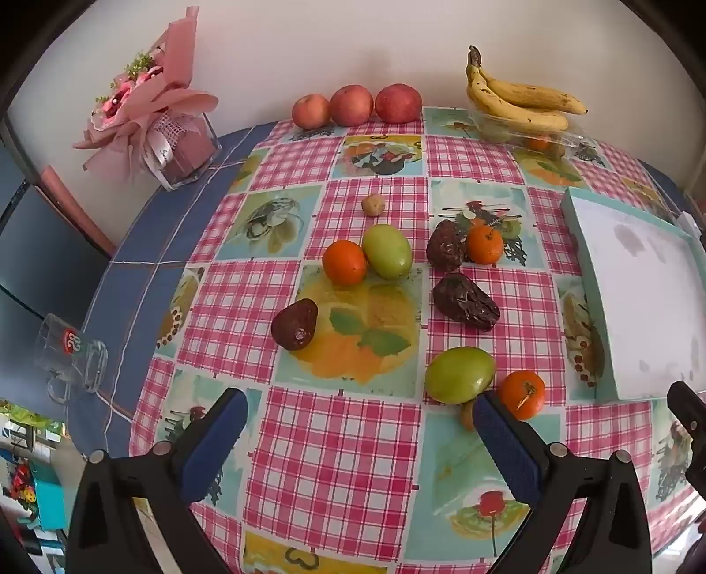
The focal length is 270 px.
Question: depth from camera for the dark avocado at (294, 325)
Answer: 8.0 inches

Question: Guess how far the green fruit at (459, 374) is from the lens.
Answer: 6.3 inches

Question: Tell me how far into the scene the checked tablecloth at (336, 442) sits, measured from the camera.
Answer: 7.2 inches

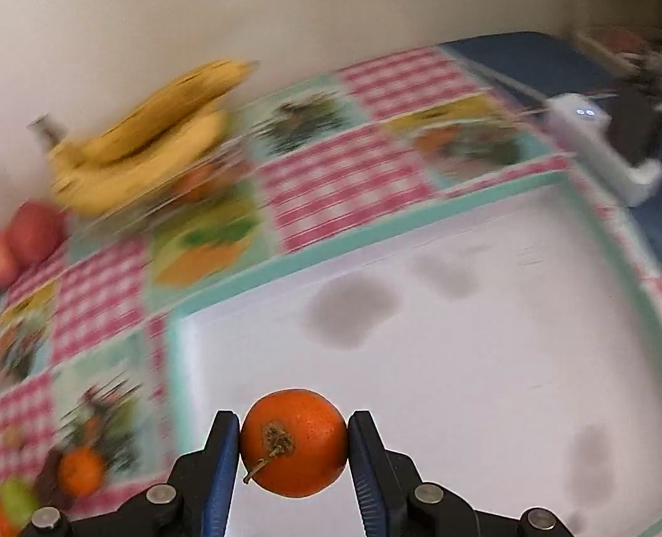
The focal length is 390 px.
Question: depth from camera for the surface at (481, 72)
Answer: 14.5 inches

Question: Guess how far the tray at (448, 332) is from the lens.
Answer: 8.8 inches

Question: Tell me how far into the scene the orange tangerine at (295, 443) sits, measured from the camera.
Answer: 3.7 inches

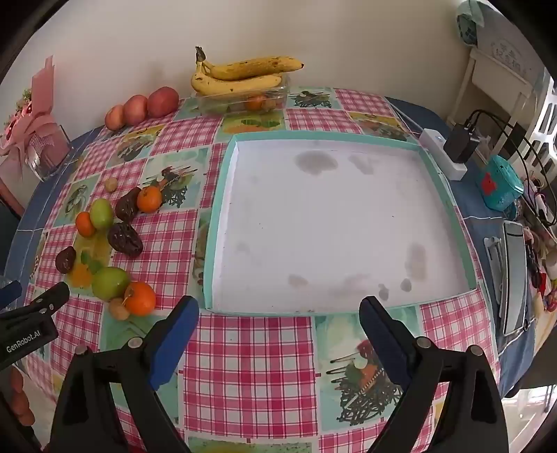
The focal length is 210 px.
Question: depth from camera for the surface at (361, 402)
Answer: 5.7 inches

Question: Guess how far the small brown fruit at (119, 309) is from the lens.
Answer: 6.8 inches

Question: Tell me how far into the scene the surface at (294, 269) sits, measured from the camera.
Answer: 8.3 inches

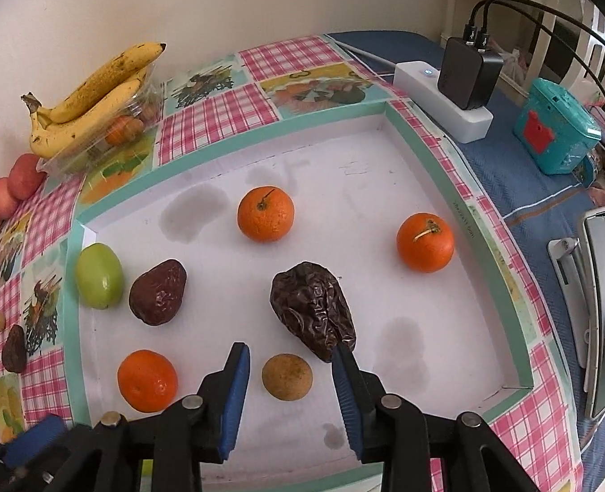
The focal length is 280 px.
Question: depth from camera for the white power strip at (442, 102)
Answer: 8.5 inches

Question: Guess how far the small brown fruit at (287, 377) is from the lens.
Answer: 5.0 inches

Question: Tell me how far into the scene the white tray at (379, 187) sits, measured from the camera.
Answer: 7.7 inches

